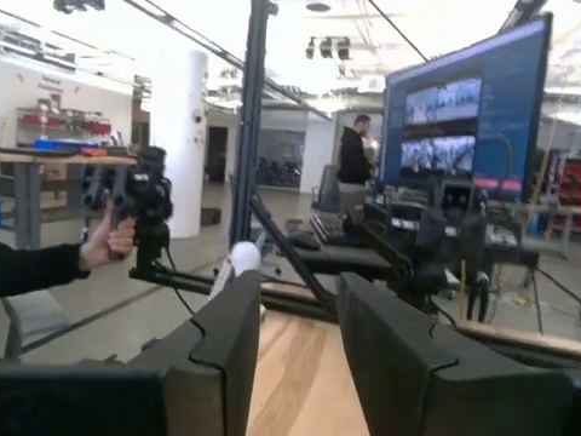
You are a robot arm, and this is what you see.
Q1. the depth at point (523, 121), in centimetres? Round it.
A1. roughly 95 cm

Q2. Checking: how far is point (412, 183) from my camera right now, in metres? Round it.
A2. roughly 1.36 m

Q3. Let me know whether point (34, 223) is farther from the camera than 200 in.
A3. no

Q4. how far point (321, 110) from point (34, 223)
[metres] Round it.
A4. roughly 3.49 m

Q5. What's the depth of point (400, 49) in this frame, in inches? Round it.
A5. roughly 190 in

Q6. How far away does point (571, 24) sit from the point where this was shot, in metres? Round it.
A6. roughly 4.38 m

